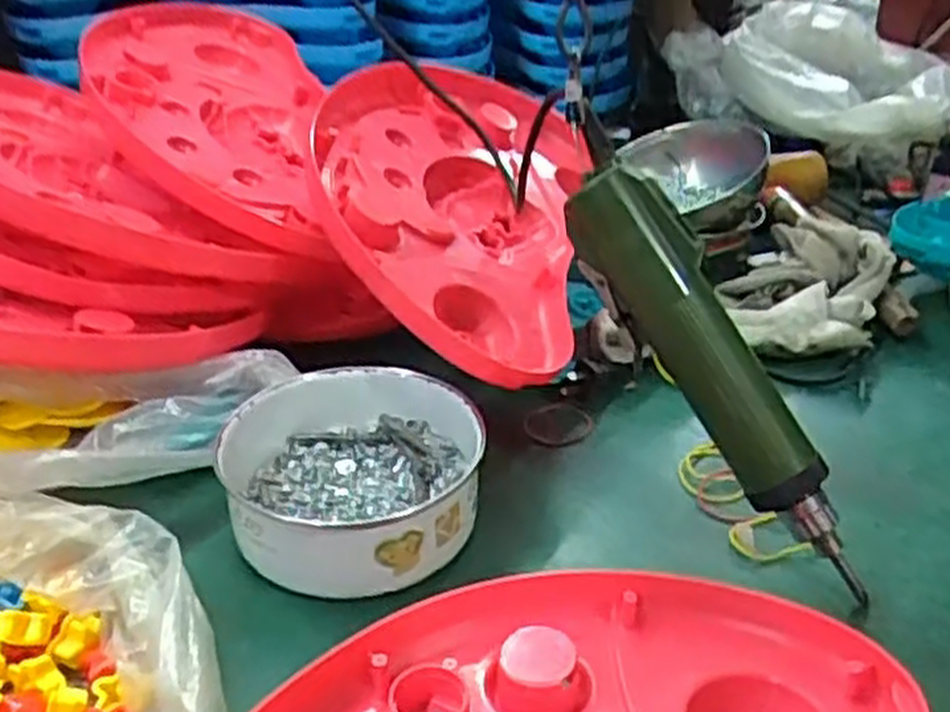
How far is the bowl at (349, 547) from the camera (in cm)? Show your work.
Edges: (216, 474), (478, 474)
Physical size parallel to the image plane ≈ 14.6 cm
Apparent size = 478 − 216 = 262 px
Focal length ≈ 940 px
Distance = focal length × physical size / apparent size = 940 × 14.6 / 262 = 52.4 cm
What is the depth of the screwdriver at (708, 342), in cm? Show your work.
Edges: (586, 182), (867, 594)
Physical size parallel to the image plane ≈ 25.5 cm
Apparent size = √((867 − 586)² + (594 − 182)²) = 499 px
Distance = focal length × physical size / apparent size = 940 × 25.5 / 499 = 48.0 cm
